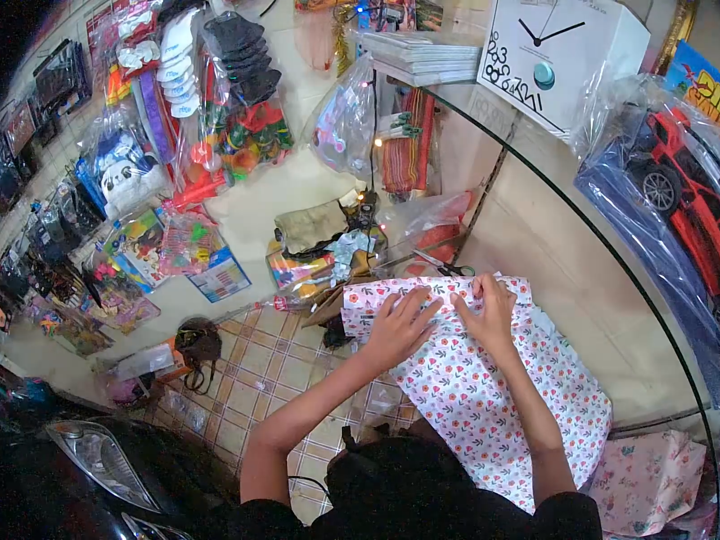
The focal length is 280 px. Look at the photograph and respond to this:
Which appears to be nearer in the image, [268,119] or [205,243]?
[268,119]

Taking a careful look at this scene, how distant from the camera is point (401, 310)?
403mm

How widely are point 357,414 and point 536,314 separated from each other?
1088mm

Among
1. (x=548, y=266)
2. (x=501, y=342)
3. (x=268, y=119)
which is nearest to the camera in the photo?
(x=501, y=342)

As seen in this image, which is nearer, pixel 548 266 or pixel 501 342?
pixel 501 342

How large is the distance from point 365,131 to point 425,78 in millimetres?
423

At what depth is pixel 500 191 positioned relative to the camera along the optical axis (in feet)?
1.569

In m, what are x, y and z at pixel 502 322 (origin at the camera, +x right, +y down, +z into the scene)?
(0.206, 0.077, 0.360)

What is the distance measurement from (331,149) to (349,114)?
120 mm

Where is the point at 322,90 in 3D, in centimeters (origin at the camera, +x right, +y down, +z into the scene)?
(-13.8, -57.5, 74.9)

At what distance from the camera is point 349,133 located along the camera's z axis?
0.626 m

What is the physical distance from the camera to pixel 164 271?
92.1 centimetres

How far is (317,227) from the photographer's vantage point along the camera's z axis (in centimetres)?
112.8

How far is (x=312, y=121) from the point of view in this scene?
0.699 meters

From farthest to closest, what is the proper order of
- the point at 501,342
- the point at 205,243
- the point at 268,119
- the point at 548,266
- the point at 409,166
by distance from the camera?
the point at 205,243
the point at 268,119
the point at 409,166
the point at 548,266
the point at 501,342

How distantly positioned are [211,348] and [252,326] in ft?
0.975

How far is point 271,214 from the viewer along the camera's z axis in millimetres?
2248

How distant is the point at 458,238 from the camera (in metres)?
0.698

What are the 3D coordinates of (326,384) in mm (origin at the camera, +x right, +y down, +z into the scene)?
(-57, 181, 412)

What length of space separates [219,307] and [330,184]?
36.93 inches

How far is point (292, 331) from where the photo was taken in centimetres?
151.3

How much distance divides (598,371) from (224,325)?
170.4 centimetres
